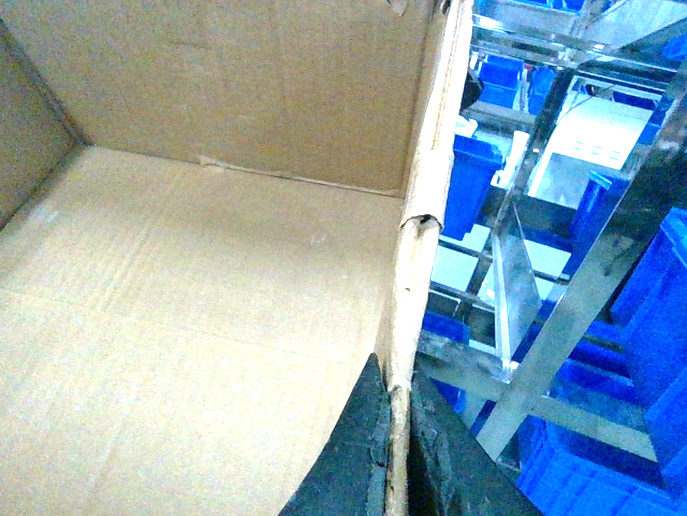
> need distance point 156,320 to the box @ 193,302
1.0 inches
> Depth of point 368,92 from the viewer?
10.6 inches
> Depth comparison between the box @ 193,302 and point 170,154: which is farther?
point 170,154
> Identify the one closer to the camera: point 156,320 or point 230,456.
point 230,456
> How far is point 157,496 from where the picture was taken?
9.0 inches
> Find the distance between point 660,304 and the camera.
18.4 inches
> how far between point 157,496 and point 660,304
20.1 inches
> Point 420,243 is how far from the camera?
3.8 inches
